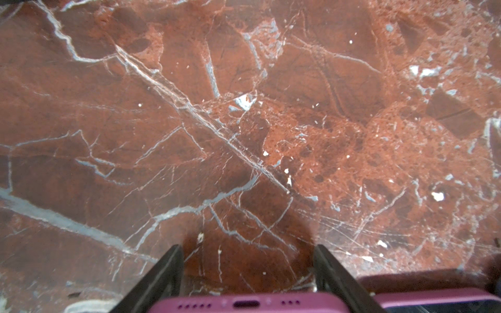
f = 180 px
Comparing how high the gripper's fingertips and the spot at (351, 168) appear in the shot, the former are lower.
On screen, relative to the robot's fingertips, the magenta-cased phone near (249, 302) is lower.
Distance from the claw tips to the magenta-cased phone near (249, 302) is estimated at 3.9 cm.
